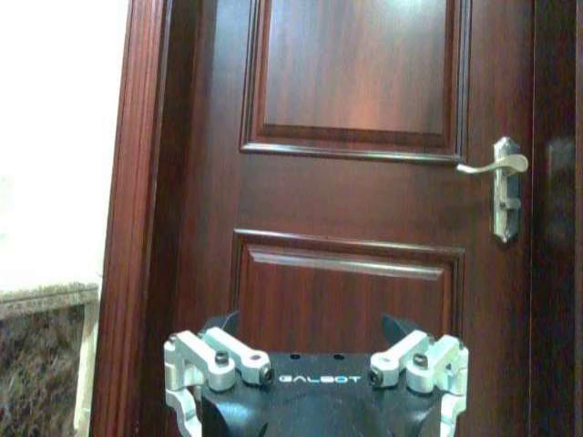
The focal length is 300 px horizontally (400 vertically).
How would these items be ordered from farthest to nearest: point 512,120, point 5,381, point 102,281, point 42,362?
point 512,120 > point 102,281 > point 42,362 > point 5,381

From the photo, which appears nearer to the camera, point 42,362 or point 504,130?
point 42,362

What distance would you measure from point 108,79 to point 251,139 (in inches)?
10.95

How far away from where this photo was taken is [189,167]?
61.5cm

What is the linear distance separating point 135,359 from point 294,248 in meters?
0.316

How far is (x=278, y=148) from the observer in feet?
1.986

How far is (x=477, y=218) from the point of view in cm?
55.4

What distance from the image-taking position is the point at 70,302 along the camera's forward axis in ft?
1.429

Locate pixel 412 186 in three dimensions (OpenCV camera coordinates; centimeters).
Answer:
(22.1, -5.0, 57.2)

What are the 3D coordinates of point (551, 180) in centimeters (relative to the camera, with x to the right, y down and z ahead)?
(42.8, -5.0, 49.9)

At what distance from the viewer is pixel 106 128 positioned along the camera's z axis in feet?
1.792

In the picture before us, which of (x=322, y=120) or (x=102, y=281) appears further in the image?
(x=322, y=120)

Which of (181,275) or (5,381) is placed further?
(181,275)

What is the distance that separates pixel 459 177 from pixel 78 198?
69.9 cm

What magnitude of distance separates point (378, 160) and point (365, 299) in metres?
0.203

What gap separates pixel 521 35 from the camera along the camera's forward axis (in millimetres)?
569

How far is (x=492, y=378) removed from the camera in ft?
1.746

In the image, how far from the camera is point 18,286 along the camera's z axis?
37.1 cm

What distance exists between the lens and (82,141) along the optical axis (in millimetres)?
549

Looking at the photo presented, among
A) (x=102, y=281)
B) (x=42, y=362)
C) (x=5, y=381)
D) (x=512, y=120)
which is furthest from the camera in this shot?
(x=512, y=120)

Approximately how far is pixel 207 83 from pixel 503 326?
676mm

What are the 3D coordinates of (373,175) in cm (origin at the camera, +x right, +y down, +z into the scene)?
(15.0, -6.7, 58.1)

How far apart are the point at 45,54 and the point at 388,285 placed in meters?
0.746
